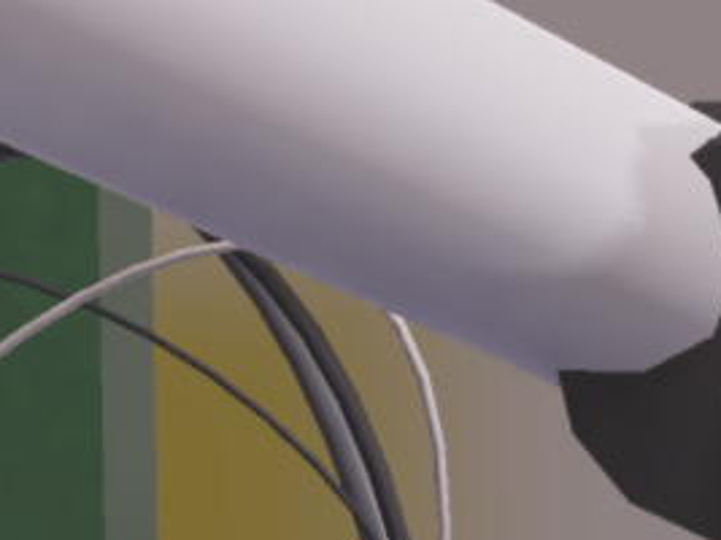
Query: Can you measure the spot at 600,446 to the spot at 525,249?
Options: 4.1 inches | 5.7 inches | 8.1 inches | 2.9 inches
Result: 2.9 inches
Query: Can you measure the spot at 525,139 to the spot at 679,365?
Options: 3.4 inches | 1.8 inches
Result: 3.4 inches
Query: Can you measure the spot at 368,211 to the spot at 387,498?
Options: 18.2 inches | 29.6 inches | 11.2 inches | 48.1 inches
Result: 11.2 inches
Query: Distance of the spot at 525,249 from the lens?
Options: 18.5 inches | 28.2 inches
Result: 28.2 inches
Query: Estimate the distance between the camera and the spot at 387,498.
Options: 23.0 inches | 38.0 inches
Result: 38.0 inches
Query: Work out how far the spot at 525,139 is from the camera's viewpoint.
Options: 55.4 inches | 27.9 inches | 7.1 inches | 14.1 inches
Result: 27.9 inches
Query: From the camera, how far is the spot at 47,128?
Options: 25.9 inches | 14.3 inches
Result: 25.9 inches
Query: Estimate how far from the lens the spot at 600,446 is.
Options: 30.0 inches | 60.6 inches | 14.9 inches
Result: 30.0 inches
